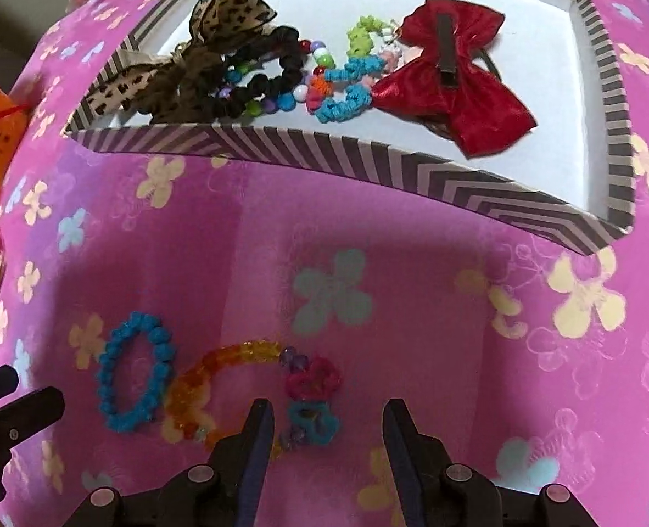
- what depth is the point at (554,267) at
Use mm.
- ~125 millimetres.
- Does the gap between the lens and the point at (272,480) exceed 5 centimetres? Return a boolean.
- True
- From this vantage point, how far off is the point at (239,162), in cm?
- ~17.4 centimetres.
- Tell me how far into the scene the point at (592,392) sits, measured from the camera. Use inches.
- ~4.2 inches.
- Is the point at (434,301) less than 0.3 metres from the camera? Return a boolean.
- True
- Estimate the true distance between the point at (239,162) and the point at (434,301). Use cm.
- ~12.1 centimetres.
